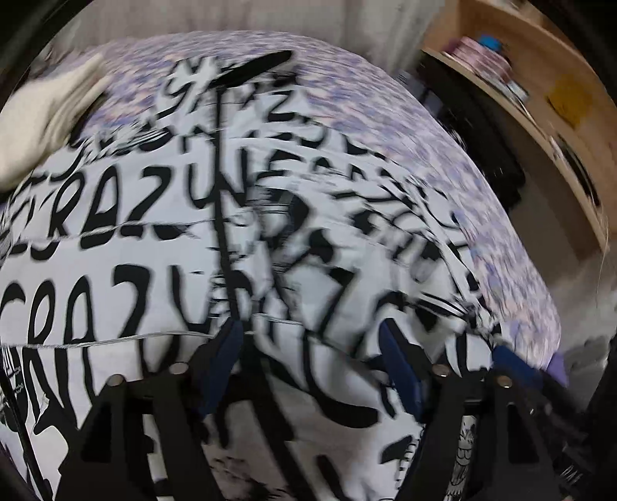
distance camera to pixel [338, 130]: 34.8 centimeters.
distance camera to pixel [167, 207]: 19.6 centimeters.
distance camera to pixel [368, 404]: 14.9 centimeters.
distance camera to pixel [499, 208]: 43.8 centimeters.
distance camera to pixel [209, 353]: 8.3 centimeters.
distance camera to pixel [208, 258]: 18.4 centimeters.
